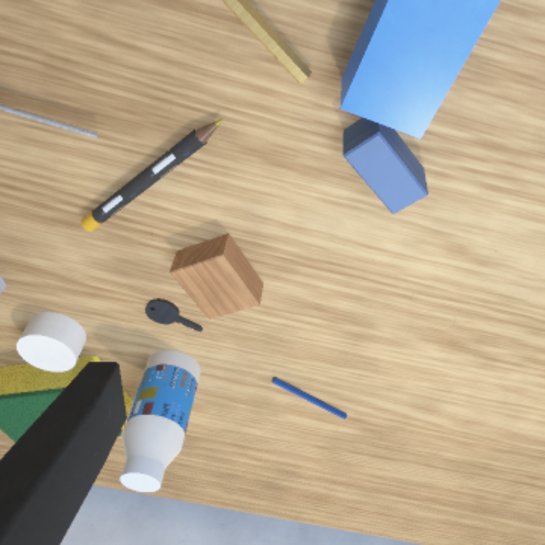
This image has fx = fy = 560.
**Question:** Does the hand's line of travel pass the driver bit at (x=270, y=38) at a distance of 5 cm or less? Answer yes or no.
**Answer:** No.

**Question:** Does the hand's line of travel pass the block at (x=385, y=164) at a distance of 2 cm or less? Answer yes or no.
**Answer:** No.

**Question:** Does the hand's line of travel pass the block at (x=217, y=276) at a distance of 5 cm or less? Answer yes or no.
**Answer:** No.

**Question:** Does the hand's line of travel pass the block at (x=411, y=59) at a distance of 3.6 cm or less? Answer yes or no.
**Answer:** No.

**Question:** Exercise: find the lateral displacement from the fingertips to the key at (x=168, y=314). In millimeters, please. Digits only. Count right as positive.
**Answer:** -118

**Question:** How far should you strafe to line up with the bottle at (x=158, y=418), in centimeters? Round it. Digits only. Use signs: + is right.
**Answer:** -12

